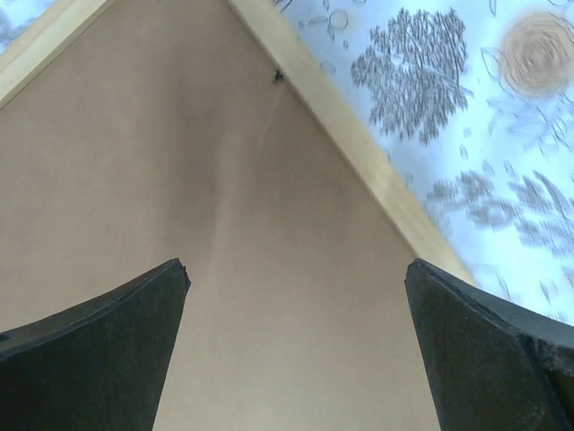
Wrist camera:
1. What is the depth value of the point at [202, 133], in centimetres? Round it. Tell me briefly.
The estimated depth of the point at [202, 133] from the camera is 20cm.
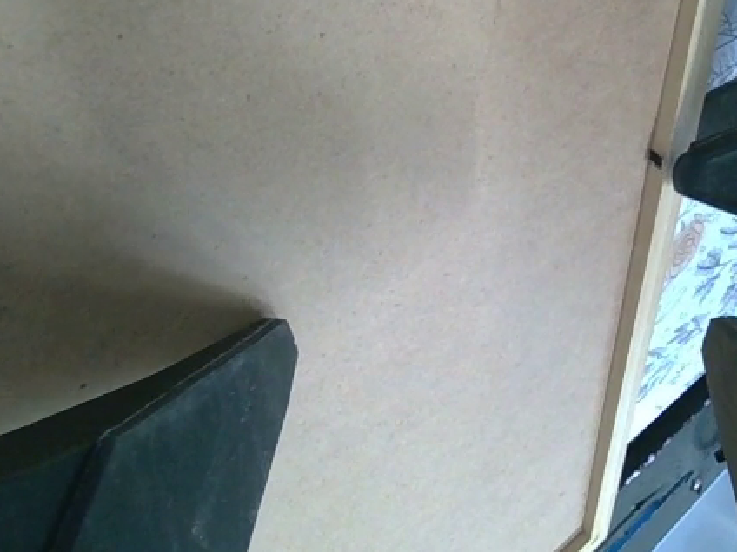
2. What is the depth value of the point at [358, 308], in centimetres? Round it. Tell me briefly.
The estimated depth of the point at [358, 308] from the camera is 17cm.
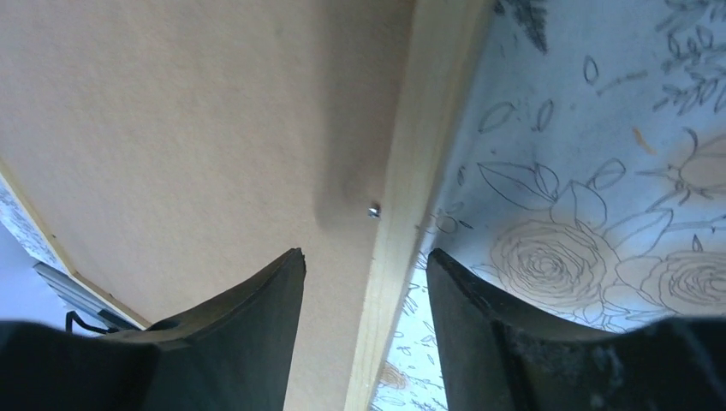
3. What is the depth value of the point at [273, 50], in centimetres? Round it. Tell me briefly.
The estimated depth of the point at [273, 50] from the camera is 13cm.
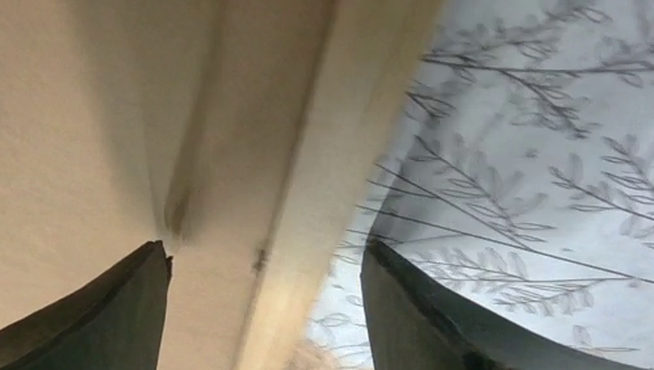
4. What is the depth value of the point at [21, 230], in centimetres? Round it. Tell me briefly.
The estimated depth of the point at [21, 230] from the camera is 17cm.
